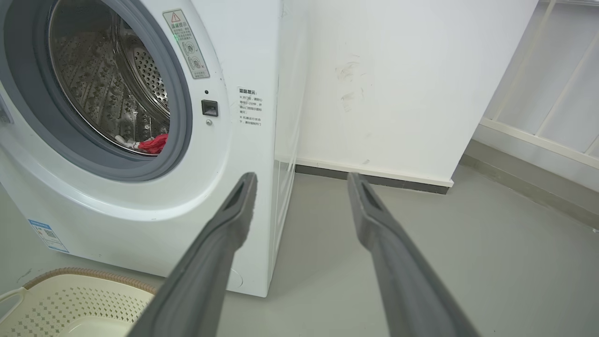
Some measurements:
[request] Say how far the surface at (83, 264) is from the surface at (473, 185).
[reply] 154.1 cm
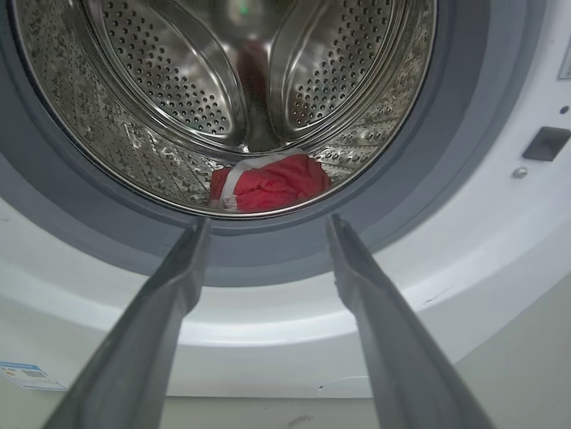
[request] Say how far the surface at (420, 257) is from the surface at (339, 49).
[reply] 40.8 cm
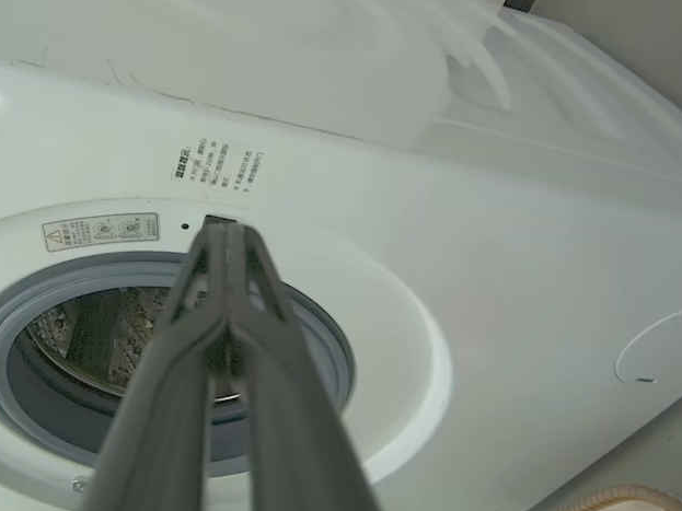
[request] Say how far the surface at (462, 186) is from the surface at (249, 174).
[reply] 12.9 cm
